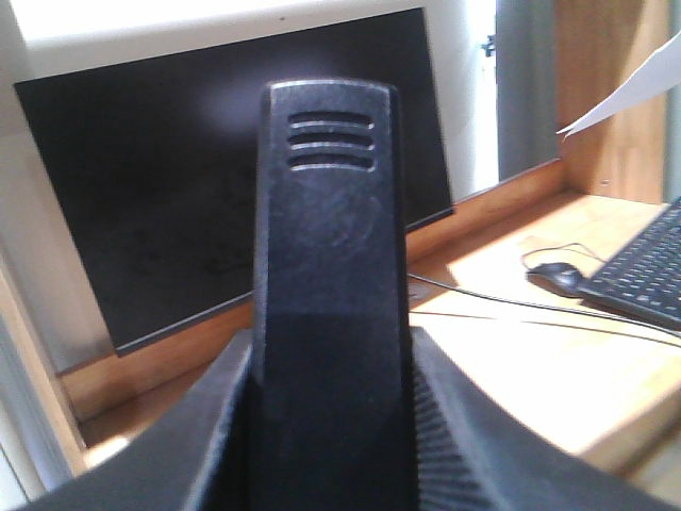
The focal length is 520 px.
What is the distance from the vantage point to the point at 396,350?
96 mm

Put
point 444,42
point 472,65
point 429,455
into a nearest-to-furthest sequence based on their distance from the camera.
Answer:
point 429,455 < point 444,42 < point 472,65

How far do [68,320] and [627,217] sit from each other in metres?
1.026

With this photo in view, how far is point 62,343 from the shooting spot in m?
0.763

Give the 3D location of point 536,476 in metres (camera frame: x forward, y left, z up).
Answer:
(0.061, -0.024, -0.028)

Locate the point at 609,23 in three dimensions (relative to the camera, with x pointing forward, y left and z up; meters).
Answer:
(1.064, -0.562, 0.421)

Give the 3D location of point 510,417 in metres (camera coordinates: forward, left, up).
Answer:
(0.076, -0.026, -0.026)

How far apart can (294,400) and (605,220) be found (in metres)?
1.137

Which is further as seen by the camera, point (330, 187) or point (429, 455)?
point (330, 187)

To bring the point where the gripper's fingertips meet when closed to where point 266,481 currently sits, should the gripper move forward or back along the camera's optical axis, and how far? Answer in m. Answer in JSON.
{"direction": "back", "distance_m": 0.024}

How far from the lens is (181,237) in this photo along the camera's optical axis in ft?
2.061

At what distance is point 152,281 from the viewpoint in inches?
24.43

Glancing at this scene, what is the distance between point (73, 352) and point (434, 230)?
26.82 inches

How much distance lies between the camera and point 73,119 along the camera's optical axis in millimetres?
553

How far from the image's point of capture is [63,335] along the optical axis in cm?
76.2

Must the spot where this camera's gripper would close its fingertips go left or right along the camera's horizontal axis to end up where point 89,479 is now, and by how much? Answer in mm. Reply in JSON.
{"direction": "left", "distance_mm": 28}

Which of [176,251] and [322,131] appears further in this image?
[176,251]

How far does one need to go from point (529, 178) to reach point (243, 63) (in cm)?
79.0

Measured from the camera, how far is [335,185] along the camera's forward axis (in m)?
0.106

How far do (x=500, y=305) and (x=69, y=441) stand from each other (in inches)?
24.82

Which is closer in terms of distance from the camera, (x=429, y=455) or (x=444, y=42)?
(x=429, y=455)

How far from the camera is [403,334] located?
98 millimetres

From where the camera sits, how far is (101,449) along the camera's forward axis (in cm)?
69.5

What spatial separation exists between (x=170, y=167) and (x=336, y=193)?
1.771ft

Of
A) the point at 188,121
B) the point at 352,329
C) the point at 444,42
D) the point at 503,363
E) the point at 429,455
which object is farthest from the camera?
the point at 444,42

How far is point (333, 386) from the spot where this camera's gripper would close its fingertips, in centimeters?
3.2

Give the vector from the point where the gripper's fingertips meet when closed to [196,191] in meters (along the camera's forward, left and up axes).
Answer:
(0.507, 0.157, 0.081)
